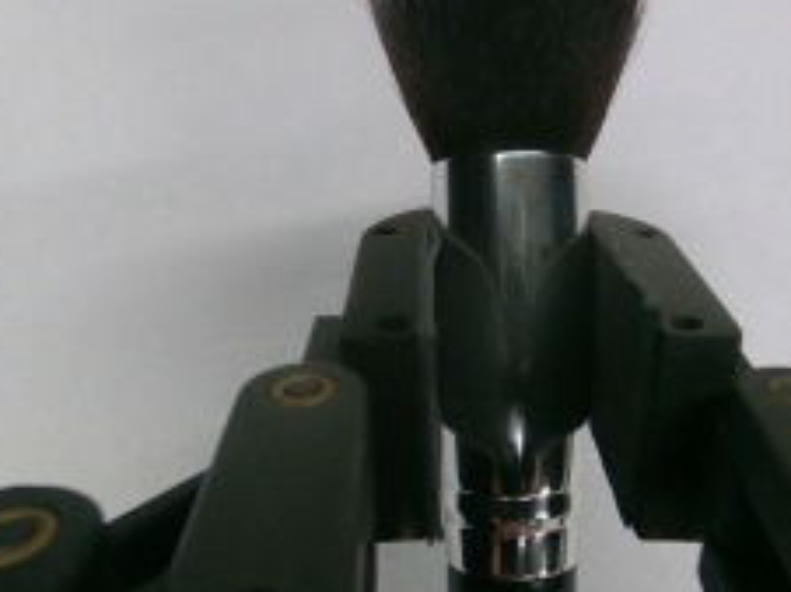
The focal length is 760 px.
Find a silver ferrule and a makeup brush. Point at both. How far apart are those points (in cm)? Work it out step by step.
Silver ferrule: at (509, 190), depth ≈ 10.1 cm
Makeup brush: at (505, 5), depth ≈ 9.6 cm
Offset in the image plane ≈ 2.3 cm
Depth offset = 10.1 - 9.6 = 0.5 cm
Straight-line distance = √(offset in the image plane² + depth offset²) = √(2.3² + 0.5²) = 2.4 cm
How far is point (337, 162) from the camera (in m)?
0.16
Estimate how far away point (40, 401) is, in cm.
14.5
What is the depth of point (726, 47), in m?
0.18
